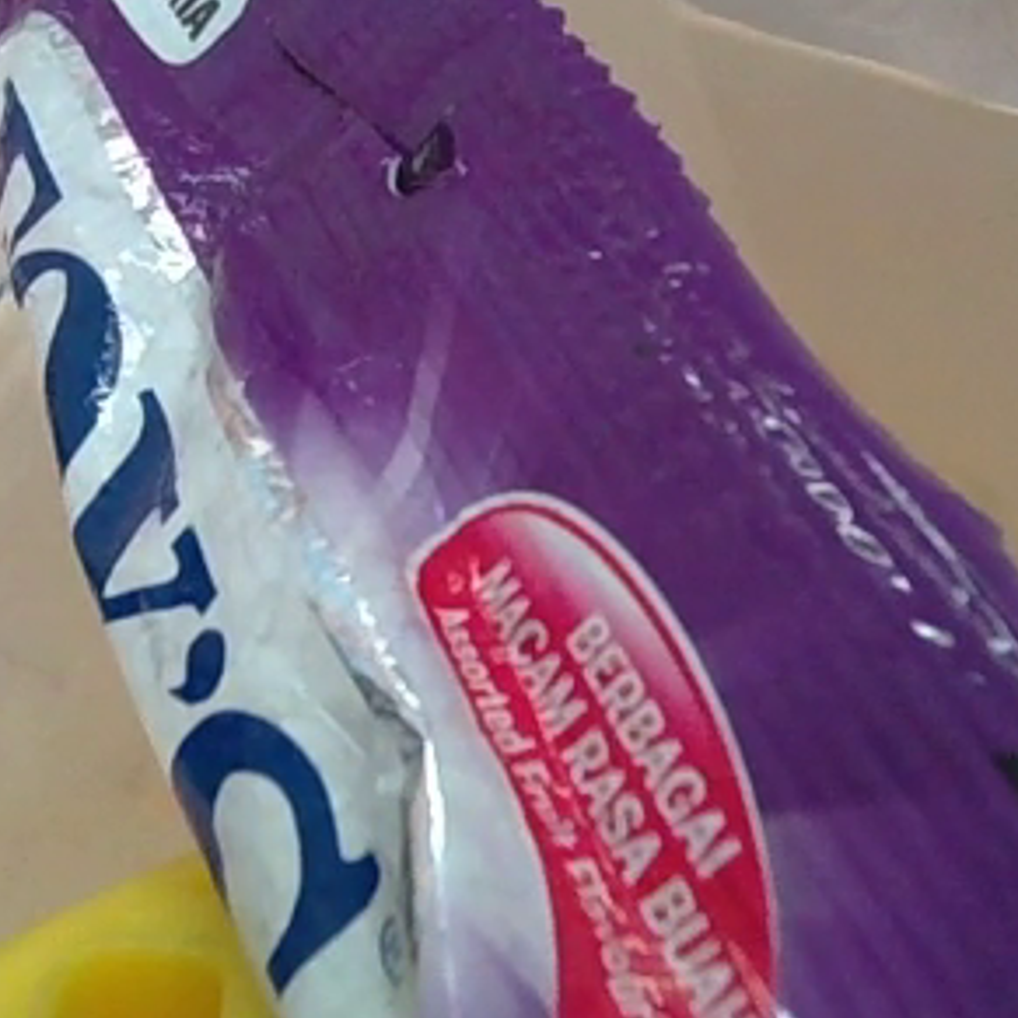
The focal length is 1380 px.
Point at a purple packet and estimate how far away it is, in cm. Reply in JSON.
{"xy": [715, 582], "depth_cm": 5.8}
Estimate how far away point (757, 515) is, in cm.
5.9
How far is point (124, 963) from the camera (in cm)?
7.0
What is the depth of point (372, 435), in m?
0.07
